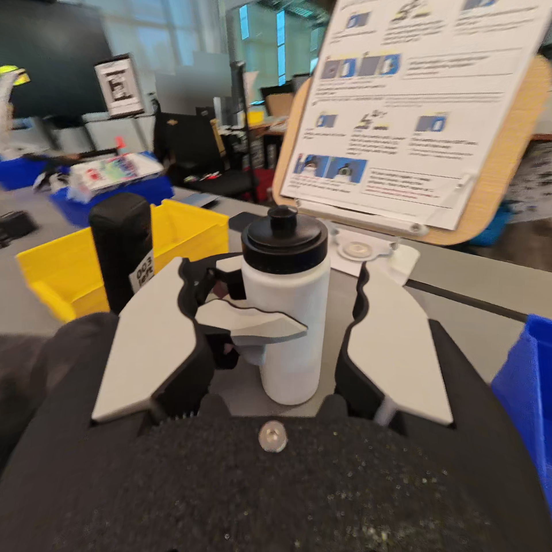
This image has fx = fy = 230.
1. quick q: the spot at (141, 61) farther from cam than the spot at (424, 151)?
Yes.
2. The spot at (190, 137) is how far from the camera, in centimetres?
About 176 cm.
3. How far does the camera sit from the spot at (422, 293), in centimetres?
About 41 cm.
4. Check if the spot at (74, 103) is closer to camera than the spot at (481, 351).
No.
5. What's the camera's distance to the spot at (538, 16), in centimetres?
About 27 cm.
